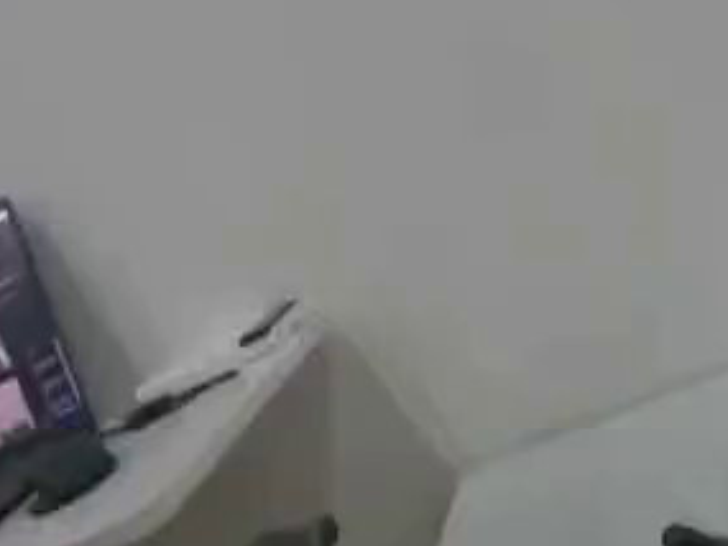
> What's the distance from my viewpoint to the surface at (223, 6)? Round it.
81 cm.
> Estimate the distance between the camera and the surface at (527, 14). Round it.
71 cm.
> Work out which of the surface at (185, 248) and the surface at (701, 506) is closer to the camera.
The surface at (701, 506).
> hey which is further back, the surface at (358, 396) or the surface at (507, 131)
The surface at (358, 396).
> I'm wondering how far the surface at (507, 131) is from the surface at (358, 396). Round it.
31 cm.
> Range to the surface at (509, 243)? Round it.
78 cm.
